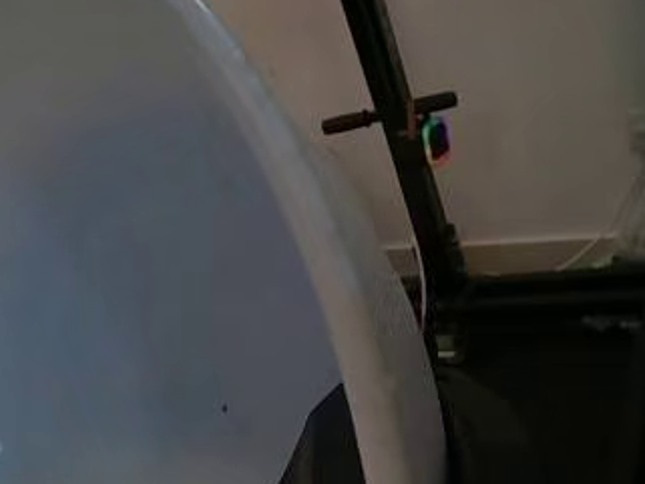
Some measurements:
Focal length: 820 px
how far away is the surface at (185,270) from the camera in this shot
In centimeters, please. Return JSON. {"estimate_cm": 13.6}
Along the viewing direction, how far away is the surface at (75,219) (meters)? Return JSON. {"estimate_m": 0.145}
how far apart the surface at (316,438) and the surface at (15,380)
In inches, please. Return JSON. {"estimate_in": 3.7}
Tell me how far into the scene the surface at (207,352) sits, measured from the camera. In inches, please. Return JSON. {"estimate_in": 5.4}
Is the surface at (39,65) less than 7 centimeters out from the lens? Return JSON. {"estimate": false}
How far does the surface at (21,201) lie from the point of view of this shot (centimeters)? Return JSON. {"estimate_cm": 14.7}
